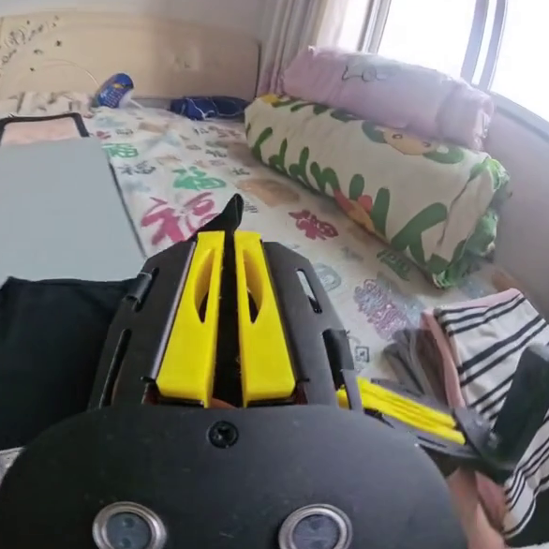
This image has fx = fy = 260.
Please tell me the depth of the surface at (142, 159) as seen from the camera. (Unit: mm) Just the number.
824
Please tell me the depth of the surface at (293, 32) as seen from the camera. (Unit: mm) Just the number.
1312
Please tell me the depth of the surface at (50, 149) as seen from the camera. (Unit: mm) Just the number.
700
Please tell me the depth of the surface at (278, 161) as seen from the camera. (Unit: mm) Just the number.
1016
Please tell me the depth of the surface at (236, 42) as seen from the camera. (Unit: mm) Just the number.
1679
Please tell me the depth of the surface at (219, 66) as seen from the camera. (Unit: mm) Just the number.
1740
